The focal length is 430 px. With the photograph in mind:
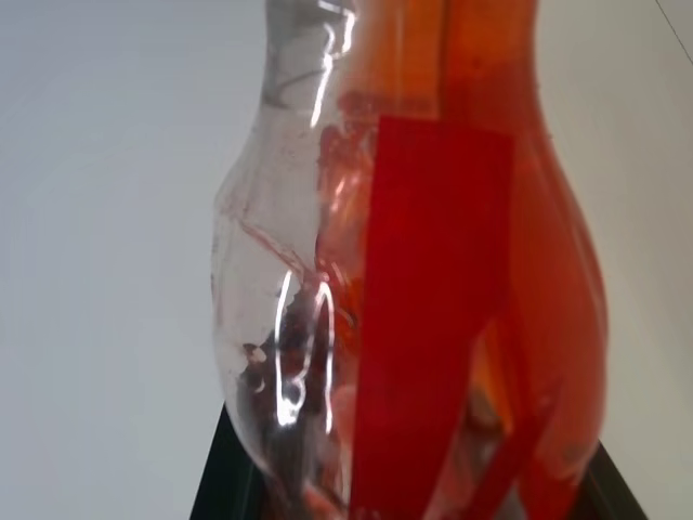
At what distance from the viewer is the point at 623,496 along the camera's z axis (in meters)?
0.067

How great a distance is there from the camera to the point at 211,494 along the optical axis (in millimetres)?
61

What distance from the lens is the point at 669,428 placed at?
28.1 cm

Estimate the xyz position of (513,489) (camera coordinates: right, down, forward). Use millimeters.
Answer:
(25, 34, 64)

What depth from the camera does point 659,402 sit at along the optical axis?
28.4cm

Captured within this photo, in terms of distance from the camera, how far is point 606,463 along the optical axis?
66 mm

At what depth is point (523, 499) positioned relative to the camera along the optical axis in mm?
64

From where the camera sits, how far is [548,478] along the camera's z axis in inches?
2.26

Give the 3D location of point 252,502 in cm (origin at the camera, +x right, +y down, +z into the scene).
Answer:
(-1.4, 3.7, 6.5)

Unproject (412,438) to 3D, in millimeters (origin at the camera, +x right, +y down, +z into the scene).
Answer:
(11, 28, 68)

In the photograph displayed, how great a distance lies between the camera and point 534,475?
60mm

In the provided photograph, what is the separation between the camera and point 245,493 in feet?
0.198
